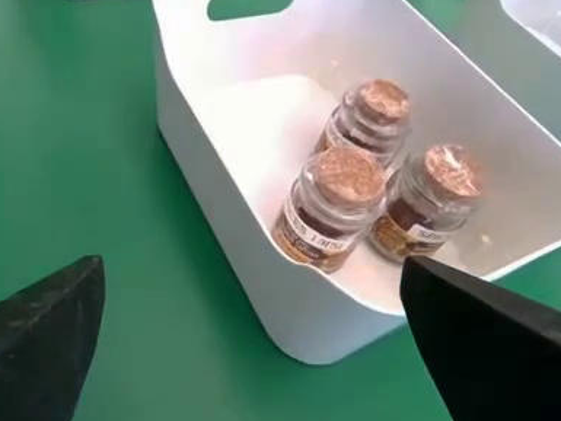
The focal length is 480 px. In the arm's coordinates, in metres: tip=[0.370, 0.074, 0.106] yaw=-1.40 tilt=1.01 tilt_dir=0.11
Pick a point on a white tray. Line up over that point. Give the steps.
White tray: at (229, 99)
Going straight down, the gripper lands at: (214, 406)
Offset right in the picture ≈ 0.008 m
Offset up in the picture ≈ 0.186 m
Picture right, in the arm's axes = (cos(yaw), sin(yaw)) = (cos(-1.40), sin(-1.40)) = (0.170, -0.985)
Picture up, in the arm's axes = (-sin(yaw), cos(yaw)) = (0.985, 0.170)
Move = offset right × picture right + offset up × picture up = 0.008 × (0.170, -0.985) + 0.186 × (0.985, 0.170) = (0.185, 0.024) m
New position = tip + move = (0.370, 0.074) + (0.185, 0.024) = (0.555, 0.098) m
Distance to move = √(0.185² + 0.024²) = 0.187 m
Lined up already (within 0.02 m)? 0.187 ≥ 0.02, so no
